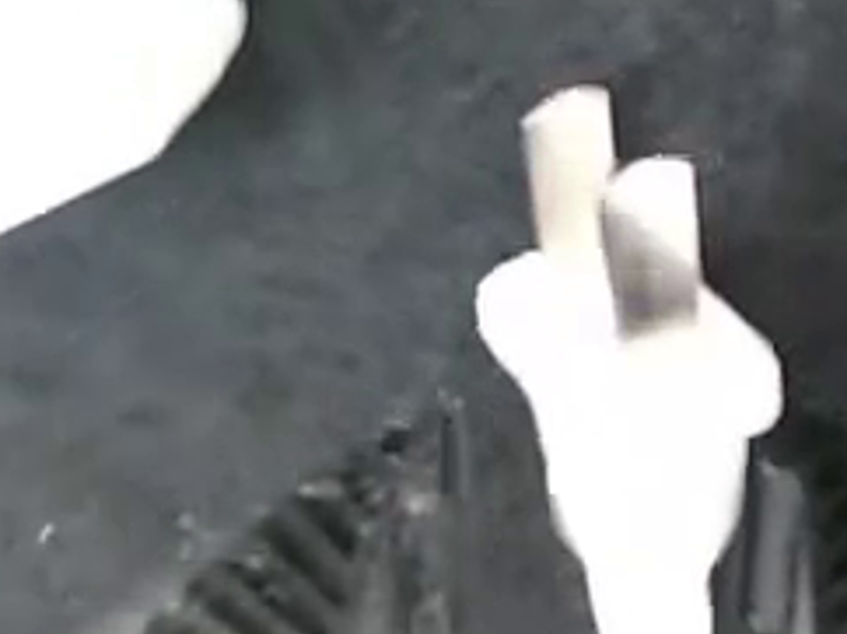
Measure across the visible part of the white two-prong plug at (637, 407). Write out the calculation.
True span: about 1.9 cm
Edges: (541, 444), (773, 356)
Span in the image = sqrt((773 - 541)^2 + (444 - 356)^2) = 248 px
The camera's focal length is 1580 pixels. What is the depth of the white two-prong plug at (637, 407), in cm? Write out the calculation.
Distance = focal length * true span / span in the image = 1580 * 1.9 / 248 = 12.1 cm
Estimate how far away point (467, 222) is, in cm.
12.2
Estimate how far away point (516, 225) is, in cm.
12.1
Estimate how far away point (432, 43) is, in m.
0.115
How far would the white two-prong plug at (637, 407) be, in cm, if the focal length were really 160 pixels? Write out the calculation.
Distance = focal length * true span / span in the image = 160 * 1.9 / 248 = 1.2 cm
